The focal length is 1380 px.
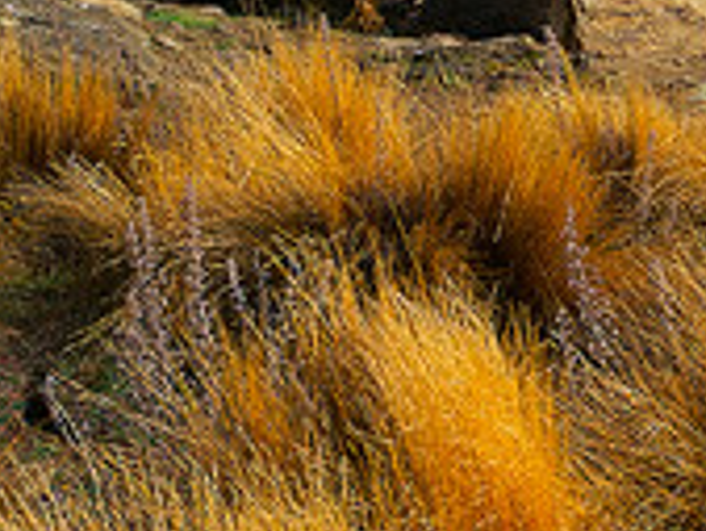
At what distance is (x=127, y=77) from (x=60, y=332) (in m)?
2.14

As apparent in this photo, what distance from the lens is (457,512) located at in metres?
2.49

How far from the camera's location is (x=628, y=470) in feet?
8.99

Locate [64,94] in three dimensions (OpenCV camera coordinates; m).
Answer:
(-0.83, -0.58, 5.35)

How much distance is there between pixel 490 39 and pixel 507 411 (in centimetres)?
689

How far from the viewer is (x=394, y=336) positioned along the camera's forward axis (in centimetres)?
289

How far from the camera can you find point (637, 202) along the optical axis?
14.0 feet

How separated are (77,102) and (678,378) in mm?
2866

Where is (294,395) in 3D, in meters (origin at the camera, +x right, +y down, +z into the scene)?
(-0.07, 0.26, 3.17)

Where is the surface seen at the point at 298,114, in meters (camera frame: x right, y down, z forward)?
(-0.12, -0.48, 4.83)

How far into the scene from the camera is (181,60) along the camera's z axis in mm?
7266

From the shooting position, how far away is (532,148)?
13.7 feet

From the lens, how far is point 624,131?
4728 mm

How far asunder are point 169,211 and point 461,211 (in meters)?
0.72

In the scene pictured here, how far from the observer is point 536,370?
3126 millimetres

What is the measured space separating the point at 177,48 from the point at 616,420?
205 inches

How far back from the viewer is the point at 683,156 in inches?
185
